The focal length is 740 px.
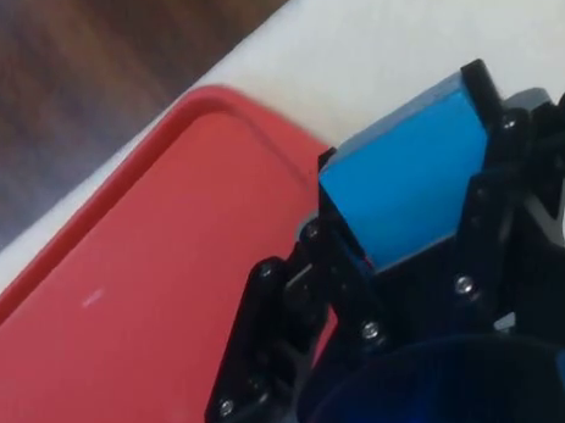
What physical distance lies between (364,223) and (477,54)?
0.18 meters

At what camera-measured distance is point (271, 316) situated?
0.602 ft

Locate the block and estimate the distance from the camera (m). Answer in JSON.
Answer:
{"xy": [406, 181], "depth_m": 0.196}

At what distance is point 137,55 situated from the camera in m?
0.43

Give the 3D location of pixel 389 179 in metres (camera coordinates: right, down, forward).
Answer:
(0.029, -0.009, 0.198)

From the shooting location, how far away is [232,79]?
1.254 ft

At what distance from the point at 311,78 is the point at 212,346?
163 mm

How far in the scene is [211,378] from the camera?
1.416ft

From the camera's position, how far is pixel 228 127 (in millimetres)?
388

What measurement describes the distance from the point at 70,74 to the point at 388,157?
0.30 meters

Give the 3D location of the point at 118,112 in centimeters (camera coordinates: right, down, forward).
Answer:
(-9.6, -5.8, 44.5)

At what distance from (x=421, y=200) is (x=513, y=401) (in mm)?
90

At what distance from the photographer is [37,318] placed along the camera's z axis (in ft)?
1.48

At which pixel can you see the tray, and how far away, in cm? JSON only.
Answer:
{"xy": [127, 357], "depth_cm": 44.2}

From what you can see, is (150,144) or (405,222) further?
(150,144)

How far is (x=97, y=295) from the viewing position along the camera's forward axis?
1.431 ft

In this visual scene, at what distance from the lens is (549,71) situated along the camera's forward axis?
0.34 meters

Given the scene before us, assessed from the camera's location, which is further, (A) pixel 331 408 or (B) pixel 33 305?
(B) pixel 33 305
